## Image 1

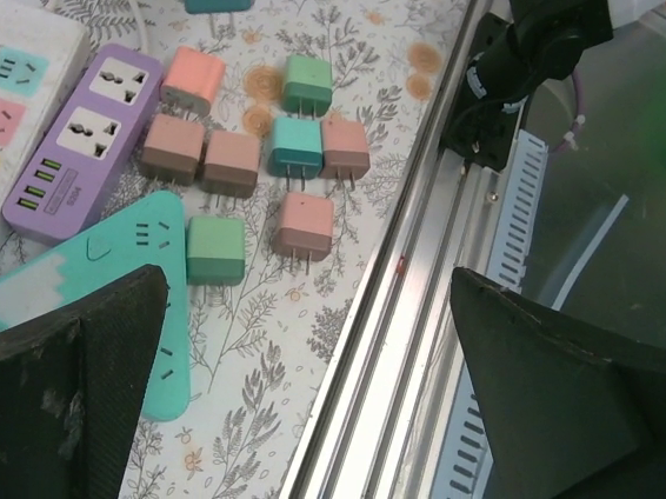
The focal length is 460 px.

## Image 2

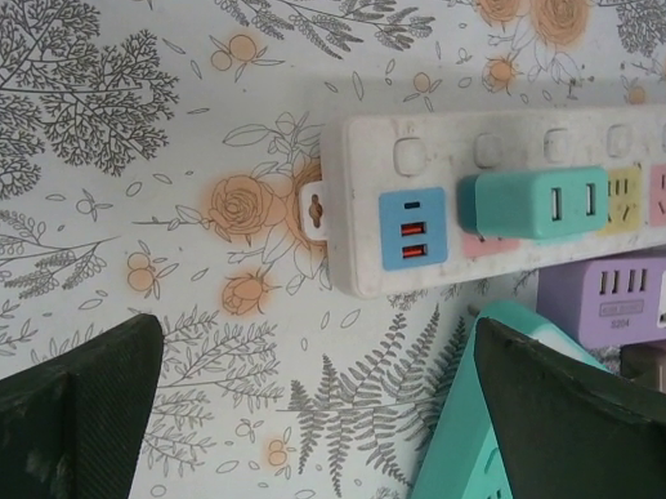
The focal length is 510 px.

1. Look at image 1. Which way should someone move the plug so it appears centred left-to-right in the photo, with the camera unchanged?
right
